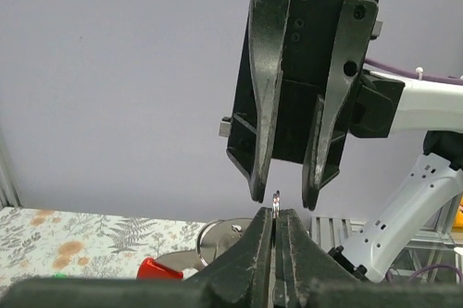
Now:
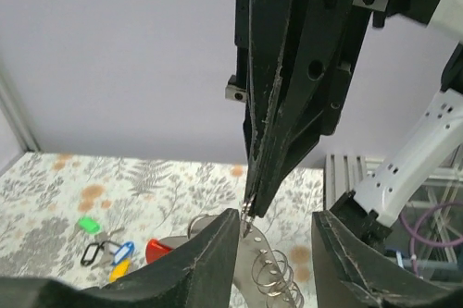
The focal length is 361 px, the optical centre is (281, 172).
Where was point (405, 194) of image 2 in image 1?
[392, 251]
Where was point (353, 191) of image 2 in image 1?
[341, 247]
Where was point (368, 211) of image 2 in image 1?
[356, 266]
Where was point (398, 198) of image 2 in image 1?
[386, 254]
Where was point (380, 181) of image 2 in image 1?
[368, 237]
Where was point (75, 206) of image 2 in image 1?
[50, 263]
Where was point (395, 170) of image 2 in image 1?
[383, 226]
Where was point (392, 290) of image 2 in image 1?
on the gripper
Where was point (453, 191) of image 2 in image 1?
[438, 256]
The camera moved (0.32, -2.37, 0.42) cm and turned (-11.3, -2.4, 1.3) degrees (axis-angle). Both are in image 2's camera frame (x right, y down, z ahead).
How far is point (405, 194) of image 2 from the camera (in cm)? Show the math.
Same point in image 1: (392, 251)
Lens distortion: small
Without the rotation = (392, 251) rotated by (11.3, 2.4, -1.3) degrees = (407, 176)
Disparity in y = 176 - 194 = -18 px
Pixels from centre = 176 - 172 = 4 px
Depth = (focal length · move down - pixels from centre · move ahead) / disparity = (361 · (-2.37) - 4 · 0.42) / (-18) = (-855.57 - 1.68) / (-18) = -857.25 / (-18) = 47.6 cm
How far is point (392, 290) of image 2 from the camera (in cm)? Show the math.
Same point in image 1: it moves with the camera, so can't triangulate
Depth by eye ≈ 6.8 cm
